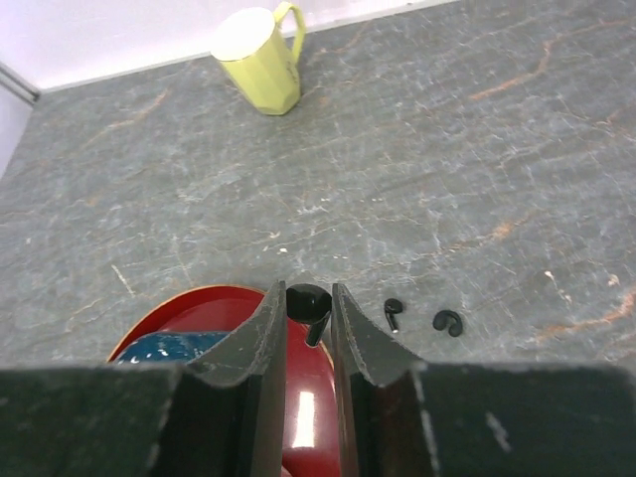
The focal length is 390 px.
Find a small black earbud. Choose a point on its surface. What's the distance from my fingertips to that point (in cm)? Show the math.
Where the fingertips would meet: at (311, 293), depth ≈ 14.9 cm
Small black earbud: at (447, 317), depth ≈ 35.4 cm
Ahead = object depth - fingertip depth = 35.4 - 14.9 = 20.5 cm
Right of the fingertips ≈ 12.2 cm
Down from the fingertips ≈ 5.1 cm
Straight-line distance = √(ahead² + right² + down²) = √(20.5² + 12.2² + 5.1²) = 24.4 cm
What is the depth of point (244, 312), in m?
0.428
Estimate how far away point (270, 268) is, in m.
0.444
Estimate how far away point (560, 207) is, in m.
0.363
